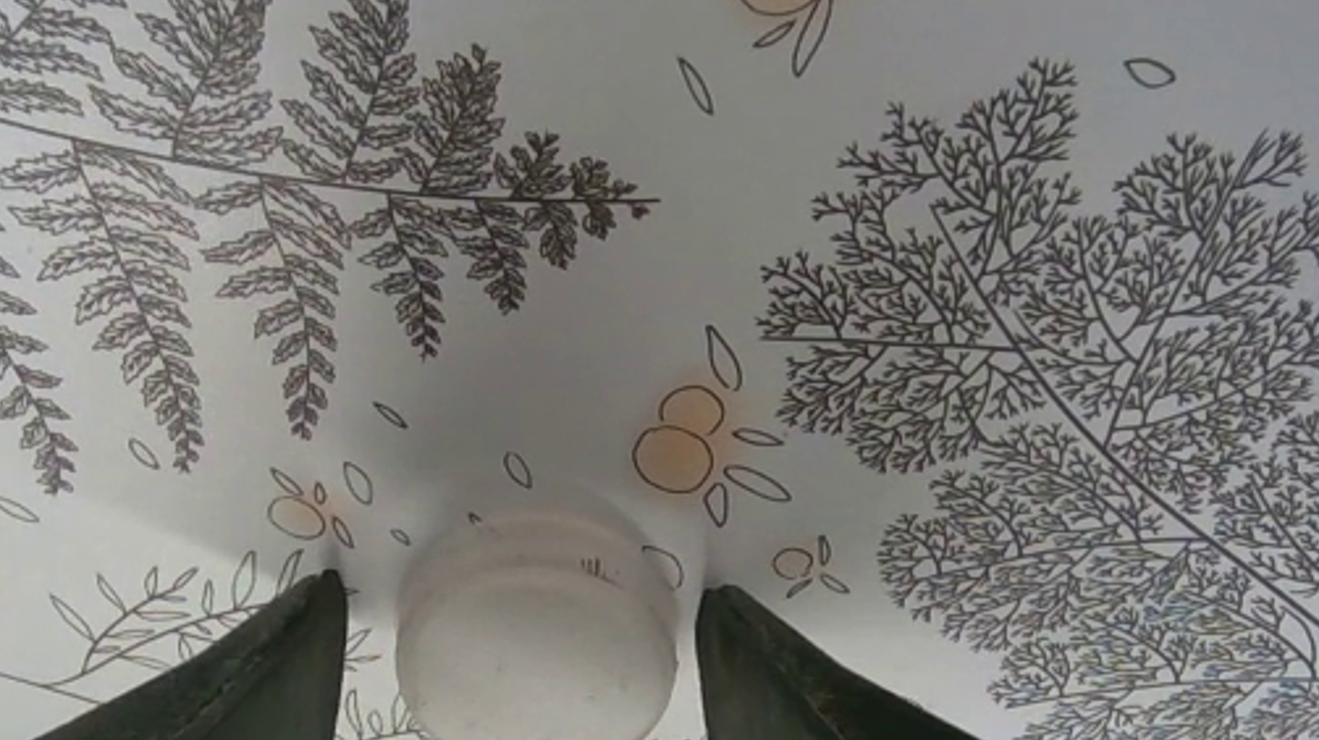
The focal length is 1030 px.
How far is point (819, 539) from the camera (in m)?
0.142
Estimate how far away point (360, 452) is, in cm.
13.8
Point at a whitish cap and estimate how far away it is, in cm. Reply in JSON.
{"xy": [541, 641], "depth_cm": 13.8}
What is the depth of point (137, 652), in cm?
16.0
